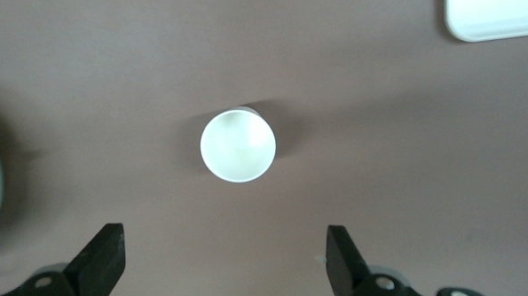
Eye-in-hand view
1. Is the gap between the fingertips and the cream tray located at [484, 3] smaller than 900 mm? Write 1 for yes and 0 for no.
1
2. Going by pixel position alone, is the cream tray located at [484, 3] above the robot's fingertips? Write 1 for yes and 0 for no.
1
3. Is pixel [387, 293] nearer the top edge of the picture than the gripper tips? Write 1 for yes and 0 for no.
0
